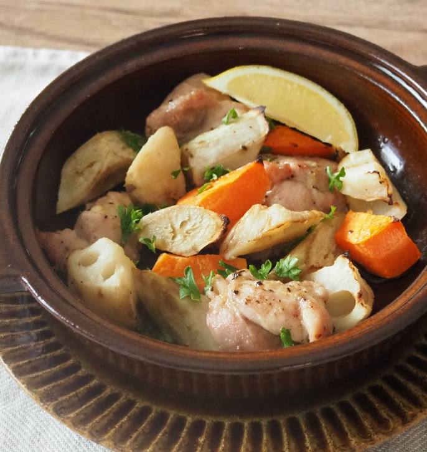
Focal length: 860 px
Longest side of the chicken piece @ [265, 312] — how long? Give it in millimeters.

46mm.

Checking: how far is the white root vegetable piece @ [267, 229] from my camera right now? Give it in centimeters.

35.0cm.

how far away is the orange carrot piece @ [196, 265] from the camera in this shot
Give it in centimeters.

35.8cm.

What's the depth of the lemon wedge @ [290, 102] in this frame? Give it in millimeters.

413mm.

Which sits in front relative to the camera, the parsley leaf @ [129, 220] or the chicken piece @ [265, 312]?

The chicken piece.

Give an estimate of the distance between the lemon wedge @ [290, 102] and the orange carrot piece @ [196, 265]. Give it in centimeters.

10.3cm.

